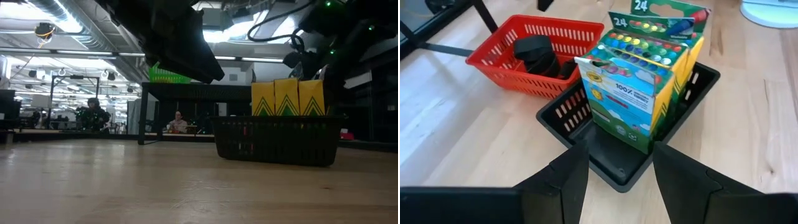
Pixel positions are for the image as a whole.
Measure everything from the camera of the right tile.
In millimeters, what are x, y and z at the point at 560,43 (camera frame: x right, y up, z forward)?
(-61, 108, 308)

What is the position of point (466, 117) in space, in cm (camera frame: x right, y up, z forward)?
(-18.6, -0.4, 27.6)

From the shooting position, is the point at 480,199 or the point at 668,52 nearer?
the point at 480,199

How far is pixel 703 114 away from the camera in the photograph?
24.2 centimetres

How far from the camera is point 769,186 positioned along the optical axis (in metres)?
0.190

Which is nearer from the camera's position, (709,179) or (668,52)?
(709,179)

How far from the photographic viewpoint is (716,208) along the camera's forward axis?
0.184 ft

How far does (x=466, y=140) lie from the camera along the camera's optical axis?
25.4 centimetres

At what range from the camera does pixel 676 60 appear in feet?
0.485

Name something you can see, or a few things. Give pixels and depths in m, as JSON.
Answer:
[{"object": "black basket", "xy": [565, 114], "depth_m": 0.217}]

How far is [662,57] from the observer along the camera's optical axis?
15.3cm

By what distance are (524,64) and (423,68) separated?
0.674 feet

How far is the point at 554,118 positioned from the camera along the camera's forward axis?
0.208 meters

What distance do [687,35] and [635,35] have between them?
41 millimetres

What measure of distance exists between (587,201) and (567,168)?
144mm

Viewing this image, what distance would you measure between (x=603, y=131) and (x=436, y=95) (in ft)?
0.889

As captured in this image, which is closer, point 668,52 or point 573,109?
point 668,52

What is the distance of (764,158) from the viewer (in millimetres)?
205
